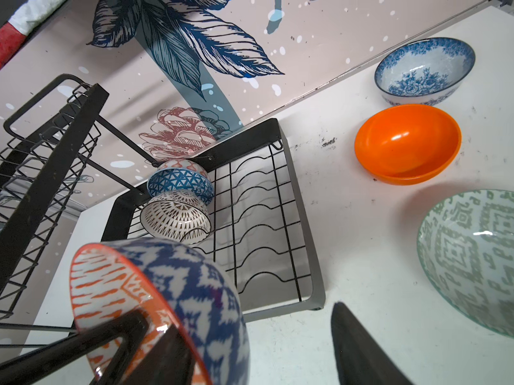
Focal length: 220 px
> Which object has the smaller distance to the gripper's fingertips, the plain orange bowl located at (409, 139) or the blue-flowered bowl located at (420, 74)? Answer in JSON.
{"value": "plain orange bowl"}
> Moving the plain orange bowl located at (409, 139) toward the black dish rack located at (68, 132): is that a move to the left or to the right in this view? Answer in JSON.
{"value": "left"}
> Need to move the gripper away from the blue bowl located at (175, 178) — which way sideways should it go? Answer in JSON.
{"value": "right"}
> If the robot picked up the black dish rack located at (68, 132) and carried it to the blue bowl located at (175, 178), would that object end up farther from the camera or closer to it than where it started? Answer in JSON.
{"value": "farther"}
